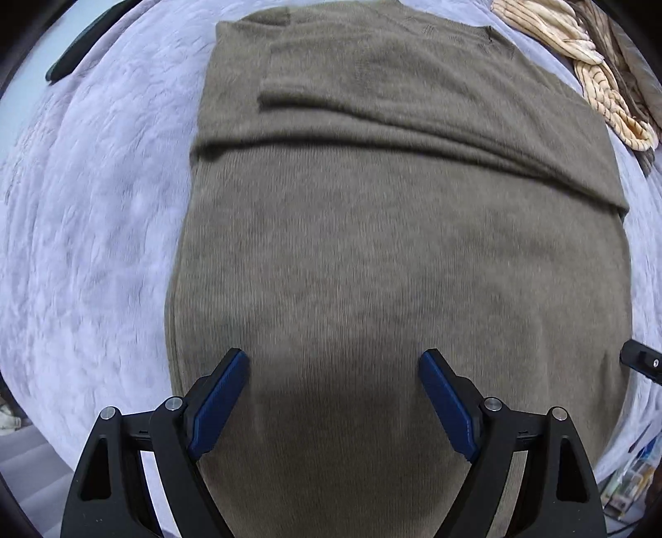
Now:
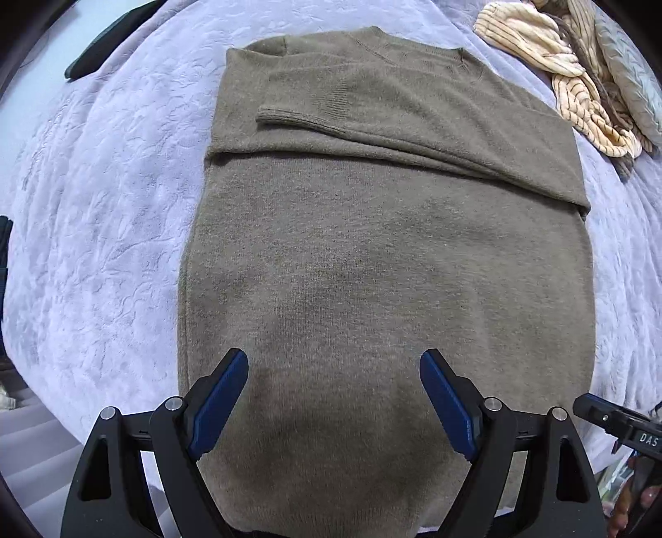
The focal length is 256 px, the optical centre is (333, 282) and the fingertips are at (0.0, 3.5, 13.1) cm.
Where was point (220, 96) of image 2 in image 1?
[209, 75]
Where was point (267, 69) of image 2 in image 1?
[267, 41]
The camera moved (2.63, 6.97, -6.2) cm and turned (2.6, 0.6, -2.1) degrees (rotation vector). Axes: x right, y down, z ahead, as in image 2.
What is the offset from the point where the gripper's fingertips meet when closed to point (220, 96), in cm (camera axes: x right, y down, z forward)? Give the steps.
In image 1: (209, 75)
Lens distortion: too large to triangulate
Depth ~ 18.1 cm
Right of the camera ~ -10.9 cm
Down from the camera ~ -18.0 cm
From the fingertips = (right, down, depth) - fingertips = (-10.9, -18.0, 18.1) - (0.0, 3.5, 13.1) = (-10.9, -21.5, 5.0) cm
Between the fingers? no
